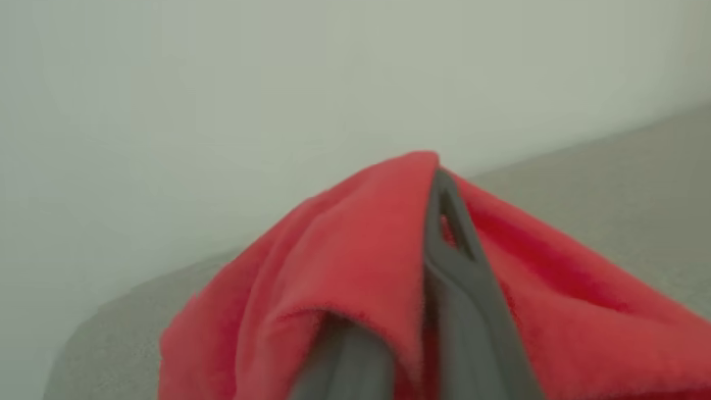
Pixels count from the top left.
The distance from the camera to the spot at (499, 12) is 44.7 cm.
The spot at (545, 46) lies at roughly 47.9 cm from the camera.
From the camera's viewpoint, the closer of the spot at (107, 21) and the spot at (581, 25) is the spot at (107, 21).
